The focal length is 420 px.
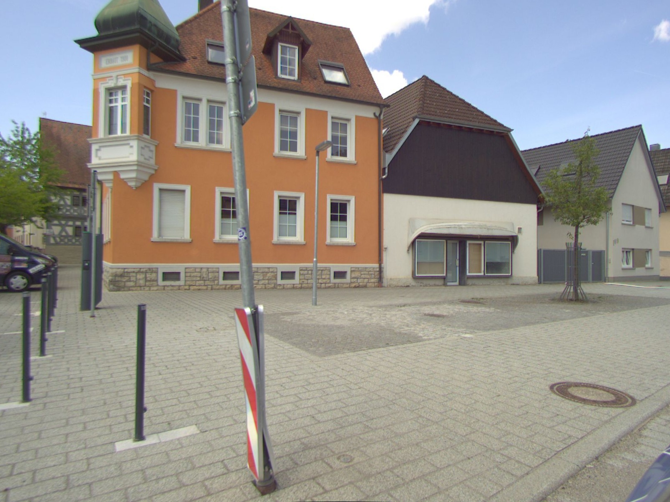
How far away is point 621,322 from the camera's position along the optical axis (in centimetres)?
846

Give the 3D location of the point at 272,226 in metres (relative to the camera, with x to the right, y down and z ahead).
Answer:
(-2.44, -0.90, 16.28)

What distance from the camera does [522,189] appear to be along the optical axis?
20517mm

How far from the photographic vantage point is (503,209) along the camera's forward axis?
20.2 metres

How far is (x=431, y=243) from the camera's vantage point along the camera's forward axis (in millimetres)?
18575

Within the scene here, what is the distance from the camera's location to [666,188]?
31937 mm

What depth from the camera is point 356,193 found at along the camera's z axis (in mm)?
17504

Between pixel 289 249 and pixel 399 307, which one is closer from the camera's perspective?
pixel 399 307

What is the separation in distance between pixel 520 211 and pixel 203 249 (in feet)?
50.0

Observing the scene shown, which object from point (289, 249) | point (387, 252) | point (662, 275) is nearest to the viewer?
point (289, 249)

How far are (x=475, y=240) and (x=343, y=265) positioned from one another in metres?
6.65

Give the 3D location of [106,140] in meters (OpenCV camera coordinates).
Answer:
(-7.92, -3.67, 14.49)

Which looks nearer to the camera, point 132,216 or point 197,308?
point 197,308

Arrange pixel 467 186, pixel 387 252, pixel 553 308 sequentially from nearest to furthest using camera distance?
pixel 553 308, pixel 387 252, pixel 467 186

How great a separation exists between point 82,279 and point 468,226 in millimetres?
14764

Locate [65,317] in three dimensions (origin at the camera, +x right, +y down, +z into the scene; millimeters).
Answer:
(-5717, 1349, 8925)

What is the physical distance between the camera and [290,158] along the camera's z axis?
1654 centimetres

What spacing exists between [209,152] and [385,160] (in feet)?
23.5

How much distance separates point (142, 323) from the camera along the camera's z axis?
8.17 metres

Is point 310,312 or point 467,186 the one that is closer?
point 310,312

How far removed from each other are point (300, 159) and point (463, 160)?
25.9 feet

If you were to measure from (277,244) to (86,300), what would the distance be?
24.7 ft

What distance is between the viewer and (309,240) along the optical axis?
16.8 metres
